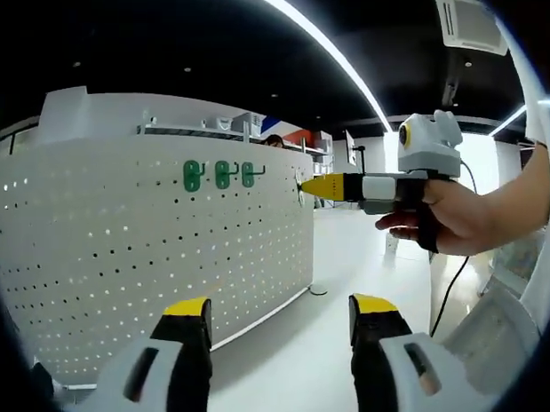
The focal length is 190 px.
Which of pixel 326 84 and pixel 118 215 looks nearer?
pixel 118 215

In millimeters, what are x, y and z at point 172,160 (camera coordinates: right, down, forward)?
(-137, -62, 222)

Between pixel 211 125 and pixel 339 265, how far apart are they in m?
2.706

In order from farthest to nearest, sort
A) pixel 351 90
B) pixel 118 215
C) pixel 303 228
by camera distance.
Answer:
pixel 351 90, pixel 303 228, pixel 118 215

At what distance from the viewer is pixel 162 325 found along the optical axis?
0.204ft

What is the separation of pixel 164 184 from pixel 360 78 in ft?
9.792

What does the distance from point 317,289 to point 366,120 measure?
5.101 meters

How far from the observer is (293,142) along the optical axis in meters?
4.380

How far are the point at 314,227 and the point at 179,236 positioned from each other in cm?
107.6

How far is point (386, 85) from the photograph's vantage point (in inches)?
101.23

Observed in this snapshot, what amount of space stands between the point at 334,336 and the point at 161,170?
0.418 metres

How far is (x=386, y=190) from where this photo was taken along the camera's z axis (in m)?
0.147

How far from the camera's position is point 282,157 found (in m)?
0.387

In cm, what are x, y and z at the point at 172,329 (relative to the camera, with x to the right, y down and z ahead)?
(-4.6, 5.4, 6.1)

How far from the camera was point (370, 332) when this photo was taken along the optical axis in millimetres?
63

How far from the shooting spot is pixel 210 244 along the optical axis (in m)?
0.274

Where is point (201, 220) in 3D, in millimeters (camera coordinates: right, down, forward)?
(-108, 21, 261)

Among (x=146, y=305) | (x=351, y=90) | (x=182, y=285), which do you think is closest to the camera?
(x=146, y=305)

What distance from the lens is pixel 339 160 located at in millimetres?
4983

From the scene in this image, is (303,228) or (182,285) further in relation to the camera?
(303,228)

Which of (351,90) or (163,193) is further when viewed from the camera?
(351,90)

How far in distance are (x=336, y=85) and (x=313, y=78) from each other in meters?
0.536

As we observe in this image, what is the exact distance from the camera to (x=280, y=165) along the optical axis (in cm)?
38.3
